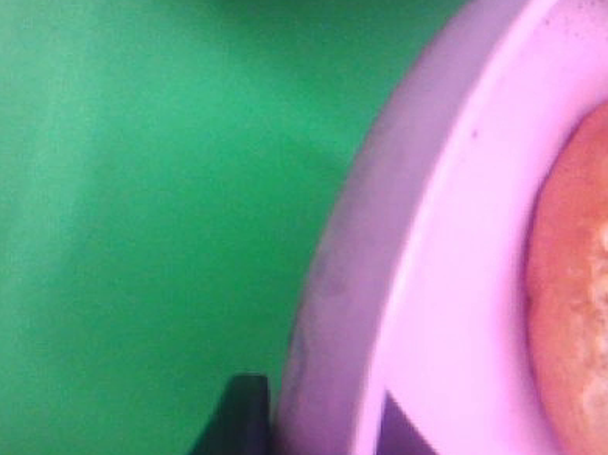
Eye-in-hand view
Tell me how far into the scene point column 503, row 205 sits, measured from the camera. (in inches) 6.0
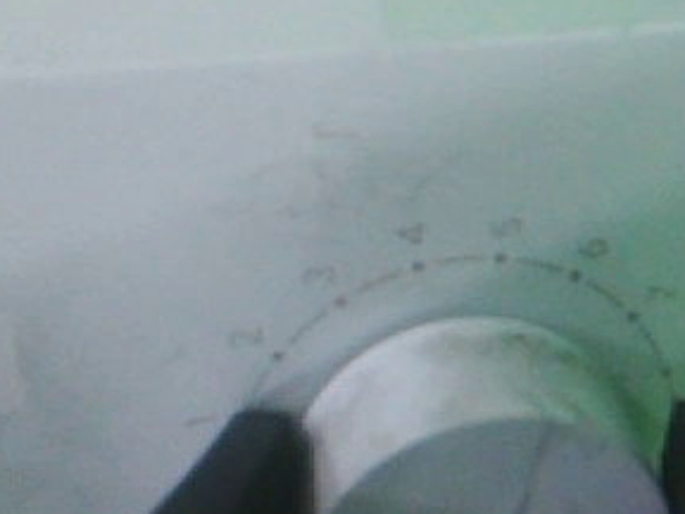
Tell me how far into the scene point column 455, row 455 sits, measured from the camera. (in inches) 4.0
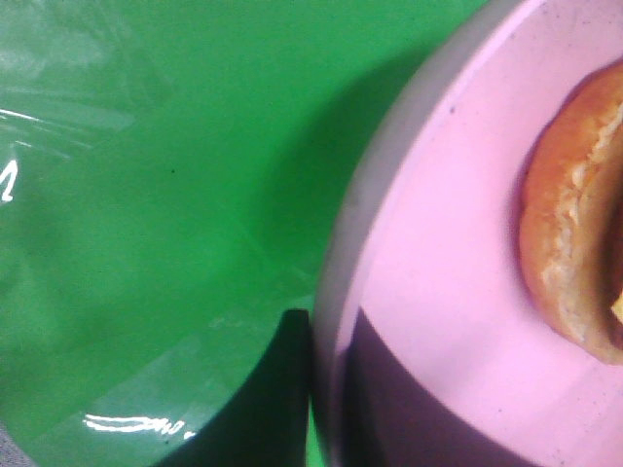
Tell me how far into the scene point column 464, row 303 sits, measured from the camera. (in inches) 5.5
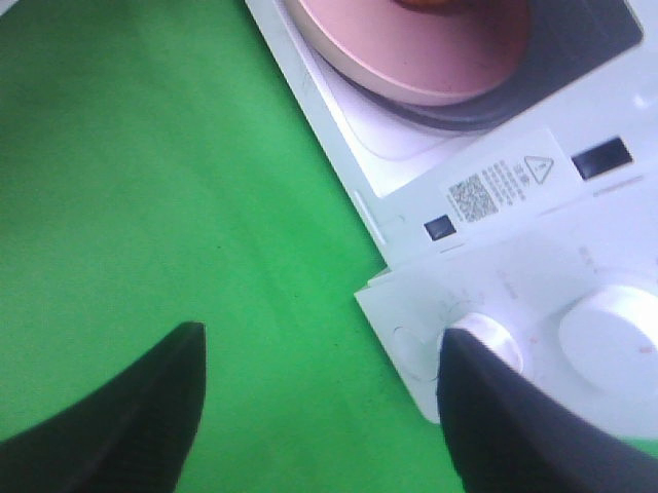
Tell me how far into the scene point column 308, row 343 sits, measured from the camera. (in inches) 12.5
